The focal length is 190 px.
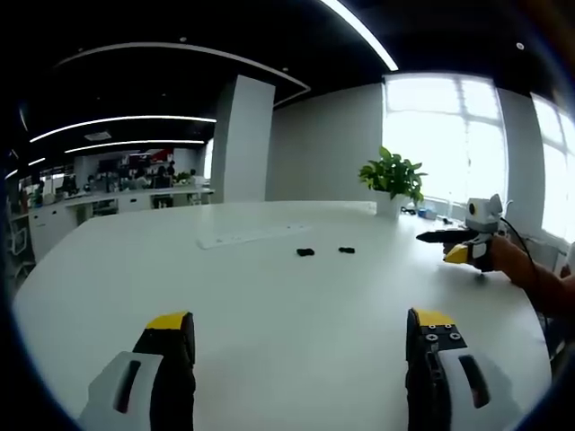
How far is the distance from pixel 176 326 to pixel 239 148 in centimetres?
265.8

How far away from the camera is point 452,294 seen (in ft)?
0.673

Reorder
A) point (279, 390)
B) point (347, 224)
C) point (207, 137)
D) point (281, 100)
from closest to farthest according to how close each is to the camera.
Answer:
point (279, 390) < point (347, 224) < point (281, 100) < point (207, 137)

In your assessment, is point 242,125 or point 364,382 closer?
point 364,382

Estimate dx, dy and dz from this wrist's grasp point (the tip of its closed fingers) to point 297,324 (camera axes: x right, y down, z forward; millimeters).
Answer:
(4, 44, 43)

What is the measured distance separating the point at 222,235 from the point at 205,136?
582.9 cm

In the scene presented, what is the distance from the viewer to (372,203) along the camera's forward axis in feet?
5.050

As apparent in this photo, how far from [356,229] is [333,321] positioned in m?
0.432

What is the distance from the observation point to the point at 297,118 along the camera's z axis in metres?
3.050

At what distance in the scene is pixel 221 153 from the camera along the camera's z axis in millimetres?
2378

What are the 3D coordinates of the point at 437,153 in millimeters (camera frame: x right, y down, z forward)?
(1699, -892, 1710)

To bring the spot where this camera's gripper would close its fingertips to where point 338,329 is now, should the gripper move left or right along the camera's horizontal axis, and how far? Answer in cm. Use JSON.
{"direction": "right", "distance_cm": 4.3}

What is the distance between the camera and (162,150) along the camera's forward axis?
15.221ft

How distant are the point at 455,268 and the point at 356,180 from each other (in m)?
2.375

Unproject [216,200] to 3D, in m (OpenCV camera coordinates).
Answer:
(-1.164, -0.382, 2.583)

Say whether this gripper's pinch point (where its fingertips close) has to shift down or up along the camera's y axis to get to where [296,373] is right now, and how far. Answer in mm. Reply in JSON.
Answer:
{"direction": "down", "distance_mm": 58}

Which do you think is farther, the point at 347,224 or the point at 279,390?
the point at 347,224

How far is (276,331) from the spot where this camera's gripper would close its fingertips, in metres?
0.057

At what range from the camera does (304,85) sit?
2.501 m

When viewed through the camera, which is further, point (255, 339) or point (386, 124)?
point (386, 124)

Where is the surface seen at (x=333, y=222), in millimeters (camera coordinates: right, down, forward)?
(129, -16, 649)

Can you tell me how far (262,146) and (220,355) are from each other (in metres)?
2.835

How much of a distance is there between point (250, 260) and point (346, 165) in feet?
8.474

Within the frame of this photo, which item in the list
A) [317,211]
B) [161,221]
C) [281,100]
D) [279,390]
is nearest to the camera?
[279,390]

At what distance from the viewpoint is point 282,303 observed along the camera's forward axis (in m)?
0.199

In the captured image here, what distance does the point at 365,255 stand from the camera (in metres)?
0.362

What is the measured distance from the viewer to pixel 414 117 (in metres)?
1.807
